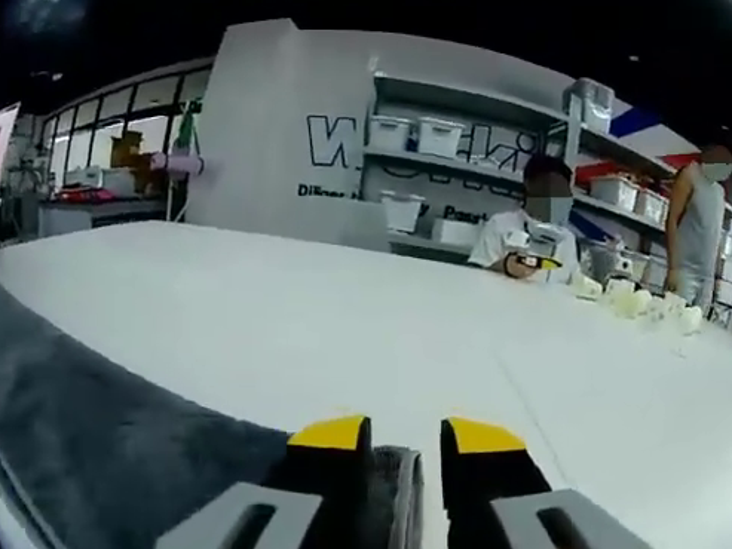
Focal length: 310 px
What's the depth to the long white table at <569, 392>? About 11.2 in.
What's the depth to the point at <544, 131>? About 86.5 in.
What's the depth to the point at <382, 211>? About 64.0 in.
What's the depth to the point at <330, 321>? About 17.1 in.
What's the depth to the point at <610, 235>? About 93.8 in.
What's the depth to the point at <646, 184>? About 86.9 in.
